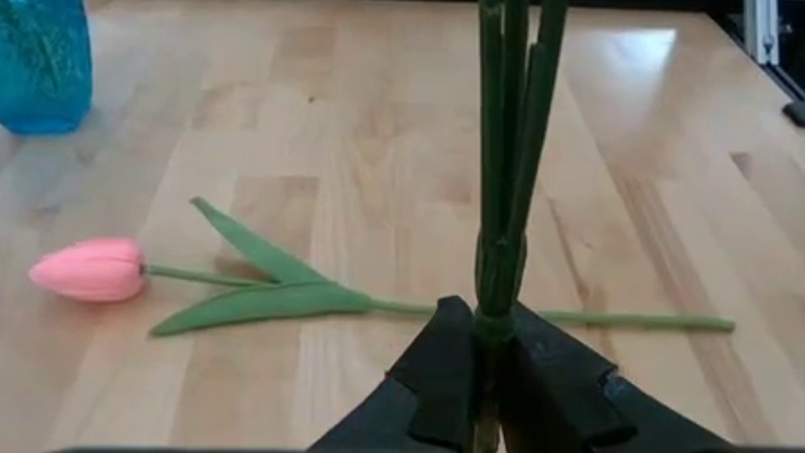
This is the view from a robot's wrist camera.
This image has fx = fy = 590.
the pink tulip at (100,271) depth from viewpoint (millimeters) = 265
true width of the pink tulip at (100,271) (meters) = 0.028
